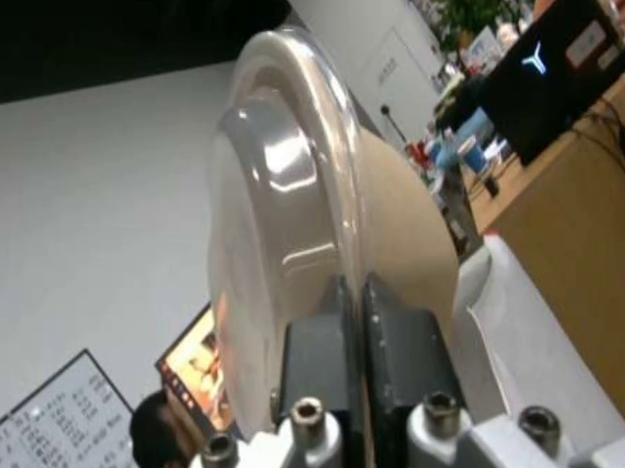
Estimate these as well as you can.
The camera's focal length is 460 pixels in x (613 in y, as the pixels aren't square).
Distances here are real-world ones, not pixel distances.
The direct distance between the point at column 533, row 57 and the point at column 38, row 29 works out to 408 cm.
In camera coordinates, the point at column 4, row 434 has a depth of 228 cm.
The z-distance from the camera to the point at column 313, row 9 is 662 cm.
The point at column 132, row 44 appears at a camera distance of 489 cm.
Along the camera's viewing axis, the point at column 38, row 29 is 399 cm out.
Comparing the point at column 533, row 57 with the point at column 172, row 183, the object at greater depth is the point at column 172, row 183.
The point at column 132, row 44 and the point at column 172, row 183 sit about 139 cm from each other.
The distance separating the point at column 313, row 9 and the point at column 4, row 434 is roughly 559 cm.
